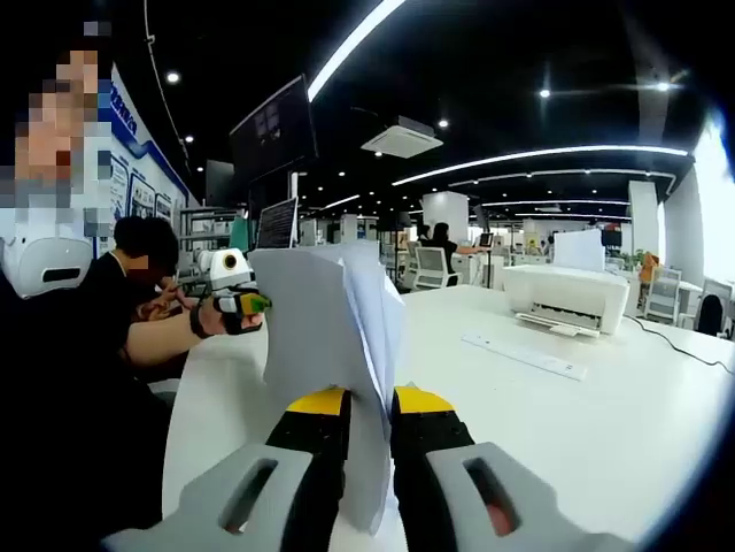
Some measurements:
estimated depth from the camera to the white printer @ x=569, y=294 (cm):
50.5
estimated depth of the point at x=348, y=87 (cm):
218.1
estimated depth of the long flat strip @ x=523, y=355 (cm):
39.1
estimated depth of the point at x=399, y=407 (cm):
8.7
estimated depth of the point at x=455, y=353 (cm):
43.9
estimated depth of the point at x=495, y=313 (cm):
67.6
